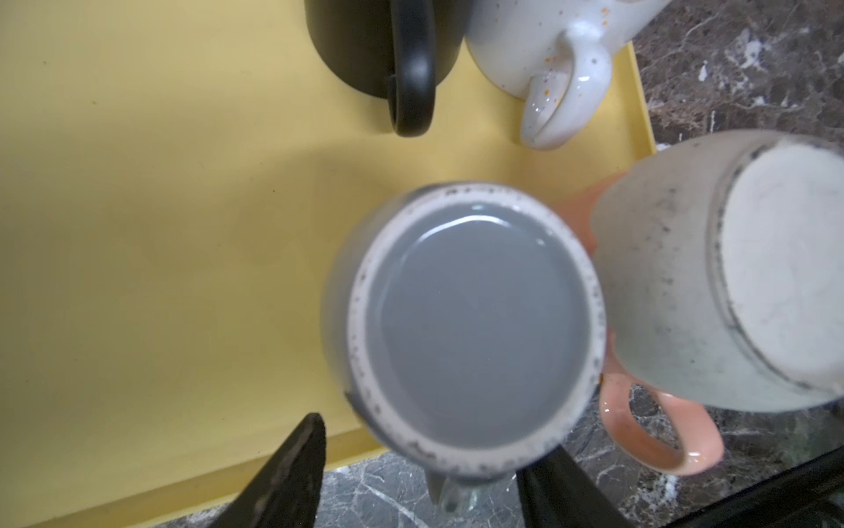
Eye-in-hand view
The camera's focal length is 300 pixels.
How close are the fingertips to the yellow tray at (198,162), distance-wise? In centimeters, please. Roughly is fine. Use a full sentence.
The distance from the fingertips to the yellow tray at (198,162) is 16 centimetres.

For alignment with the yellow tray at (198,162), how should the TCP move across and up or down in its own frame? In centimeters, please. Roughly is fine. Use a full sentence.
It's 11 centimetres left and 6 centimetres up in the gripper's frame.

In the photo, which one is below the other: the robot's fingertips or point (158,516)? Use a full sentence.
In the photo, point (158,516) is below the robot's fingertips.

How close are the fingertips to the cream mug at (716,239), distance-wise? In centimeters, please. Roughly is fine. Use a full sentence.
The distance from the fingertips to the cream mug at (716,239) is 10 centimetres.

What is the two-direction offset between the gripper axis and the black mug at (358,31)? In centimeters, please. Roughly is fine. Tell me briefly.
The gripper should go 2 centimetres left and 12 centimetres up.

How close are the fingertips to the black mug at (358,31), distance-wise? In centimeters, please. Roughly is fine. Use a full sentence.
The distance from the fingertips to the black mug at (358,31) is 15 centimetres.

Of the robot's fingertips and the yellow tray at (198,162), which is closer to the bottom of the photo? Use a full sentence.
The robot's fingertips are nearer the bottom of the photo than the yellow tray at (198,162).

